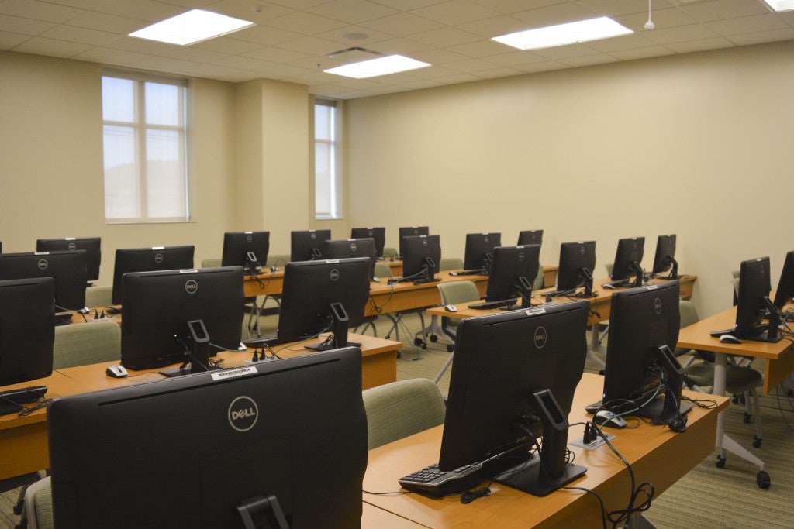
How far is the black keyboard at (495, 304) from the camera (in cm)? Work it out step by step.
Endpoints: (467, 306), (517, 302)
True span ≈ 34.3 cm
Span in the image = √((517 - 467)² + (306 - 302)²) = 50 px
Focal length ≈ 650 px
Distance from the camera = focal length · true span / span in the image = 650 · 34.3 / 50 = 445.9 cm
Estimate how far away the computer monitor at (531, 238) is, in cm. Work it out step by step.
Endpoints: (518, 237), (543, 237)
True span ≈ 29.1 cm
Span in the image = 543 - 518 = 25 px
Distance from the camera = focal length · true span / span in the image = 650 · 29.1 / 25 = 756.6 cm
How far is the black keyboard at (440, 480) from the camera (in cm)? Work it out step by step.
Endpoints: (398, 481), (483, 479)
True span ≈ 21.8 cm
Span in the image = √((483 - 398)² + (481 - 479)²) = 85 px
Distance from the camera = focal length · true span / span in the image = 650 · 21.8 / 85 = 166.7 cm
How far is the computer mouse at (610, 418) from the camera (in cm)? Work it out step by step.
Endpoints: (593, 416), (627, 422)
True span ≈ 11.4 cm
Span in the image = √((627 - 593)² + (422 - 416)²) = 35 px
Distance from the camera = focal length · true span / span in the image = 650 · 11.4 / 35 = 211.7 cm
